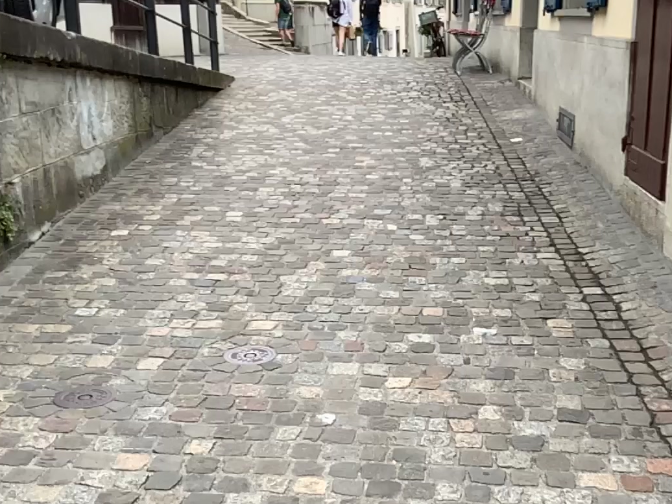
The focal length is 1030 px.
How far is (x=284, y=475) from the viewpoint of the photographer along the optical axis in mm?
2900

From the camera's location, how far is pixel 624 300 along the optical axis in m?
4.31

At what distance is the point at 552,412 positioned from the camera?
3.30 metres

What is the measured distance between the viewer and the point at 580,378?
11.7 ft

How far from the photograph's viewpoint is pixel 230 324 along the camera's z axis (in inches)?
162

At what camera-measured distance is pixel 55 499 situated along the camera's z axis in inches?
110

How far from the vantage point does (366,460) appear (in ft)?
9.79

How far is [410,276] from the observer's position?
15.5ft

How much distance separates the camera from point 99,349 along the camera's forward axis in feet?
12.7
